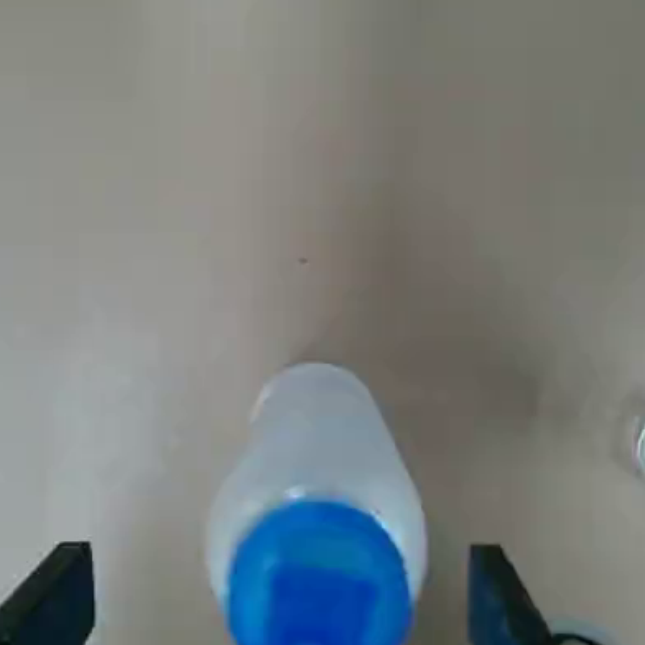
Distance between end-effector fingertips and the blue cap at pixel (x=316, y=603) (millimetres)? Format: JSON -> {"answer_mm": 14}
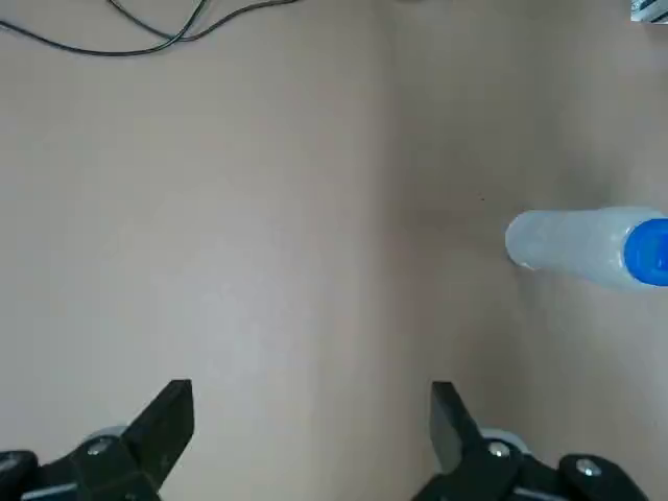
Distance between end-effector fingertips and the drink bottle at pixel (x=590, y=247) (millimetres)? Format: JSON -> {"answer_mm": 372}
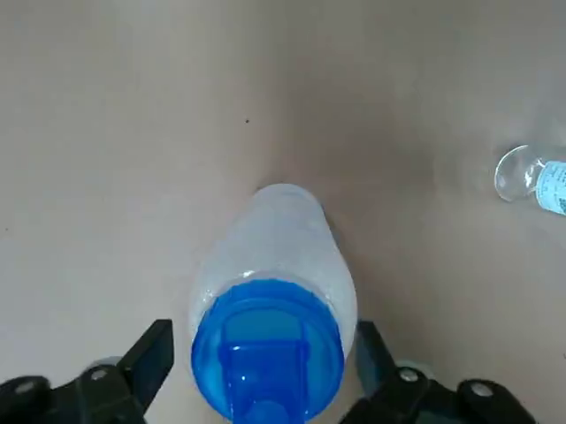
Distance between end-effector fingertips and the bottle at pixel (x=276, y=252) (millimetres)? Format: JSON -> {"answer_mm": 35}
